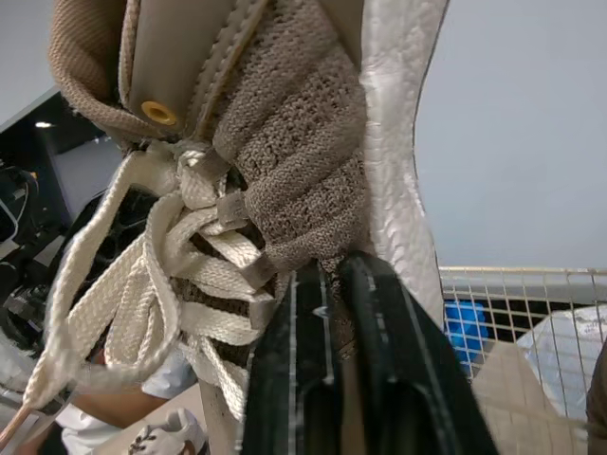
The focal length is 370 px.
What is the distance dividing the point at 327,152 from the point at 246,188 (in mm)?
29

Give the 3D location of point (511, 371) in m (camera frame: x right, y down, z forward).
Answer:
(0.267, 0.180, 0.467)

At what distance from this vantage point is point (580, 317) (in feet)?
1.477

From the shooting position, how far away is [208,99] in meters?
0.087

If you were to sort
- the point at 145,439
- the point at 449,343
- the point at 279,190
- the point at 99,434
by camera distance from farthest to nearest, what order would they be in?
the point at 99,434 → the point at 145,439 → the point at 279,190 → the point at 449,343

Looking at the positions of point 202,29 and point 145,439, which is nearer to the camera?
point 202,29

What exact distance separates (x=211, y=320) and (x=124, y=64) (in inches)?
2.77

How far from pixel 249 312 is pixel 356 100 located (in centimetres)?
6.5

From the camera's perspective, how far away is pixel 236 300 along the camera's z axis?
0.111m

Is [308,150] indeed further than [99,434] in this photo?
No

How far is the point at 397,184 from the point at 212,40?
5.9 cm

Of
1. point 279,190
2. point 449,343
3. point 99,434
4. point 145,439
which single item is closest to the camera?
point 449,343

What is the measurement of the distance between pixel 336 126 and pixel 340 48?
1.8 cm

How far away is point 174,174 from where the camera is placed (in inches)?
4.44

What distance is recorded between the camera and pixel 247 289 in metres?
0.106

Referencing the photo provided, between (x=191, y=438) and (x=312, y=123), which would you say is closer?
(x=312, y=123)

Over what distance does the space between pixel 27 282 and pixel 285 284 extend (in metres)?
0.117

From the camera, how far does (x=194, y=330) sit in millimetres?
109

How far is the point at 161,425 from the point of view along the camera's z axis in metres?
0.493

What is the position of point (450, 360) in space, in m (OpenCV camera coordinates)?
(0.025, 0.022, 0.063)

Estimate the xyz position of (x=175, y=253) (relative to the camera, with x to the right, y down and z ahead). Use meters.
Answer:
(-0.036, 0.007, 0.107)

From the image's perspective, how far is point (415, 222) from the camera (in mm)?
109

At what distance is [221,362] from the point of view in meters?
0.108
